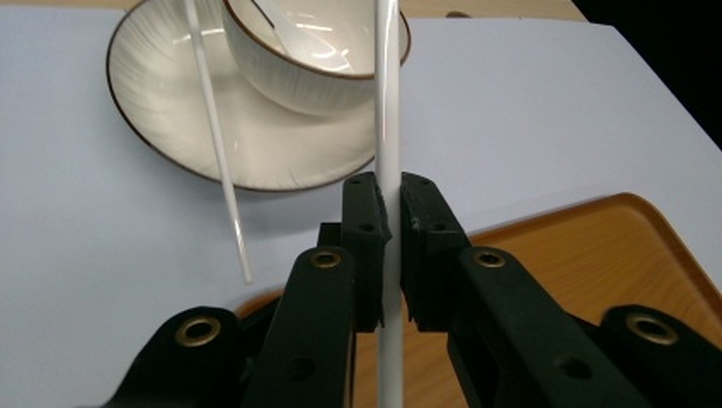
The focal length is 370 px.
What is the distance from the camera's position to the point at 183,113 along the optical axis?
22.9 cm

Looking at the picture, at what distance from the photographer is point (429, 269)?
0.080 meters

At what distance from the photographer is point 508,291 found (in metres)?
0.064

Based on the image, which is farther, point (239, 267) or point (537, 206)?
point (537, 206)

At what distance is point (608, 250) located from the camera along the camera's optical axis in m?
0.298

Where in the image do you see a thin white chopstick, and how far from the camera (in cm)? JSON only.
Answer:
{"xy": [387, 102], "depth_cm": 9.9}

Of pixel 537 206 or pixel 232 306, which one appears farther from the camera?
pixel 537 206

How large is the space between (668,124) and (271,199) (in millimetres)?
471

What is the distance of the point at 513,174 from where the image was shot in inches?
12.11

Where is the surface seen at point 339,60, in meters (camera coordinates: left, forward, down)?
(0.015, 0.258, -0.101)

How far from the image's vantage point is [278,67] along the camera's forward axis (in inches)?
7.67

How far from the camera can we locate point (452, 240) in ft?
0.261

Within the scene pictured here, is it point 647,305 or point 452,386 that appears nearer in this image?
point 452,386

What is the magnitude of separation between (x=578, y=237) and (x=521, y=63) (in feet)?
0.653

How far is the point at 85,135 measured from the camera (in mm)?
215

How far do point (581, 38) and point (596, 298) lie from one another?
35.1 cm

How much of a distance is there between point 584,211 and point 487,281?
0.288 m

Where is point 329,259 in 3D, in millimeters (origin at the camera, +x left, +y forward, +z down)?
(6, 75, 11)
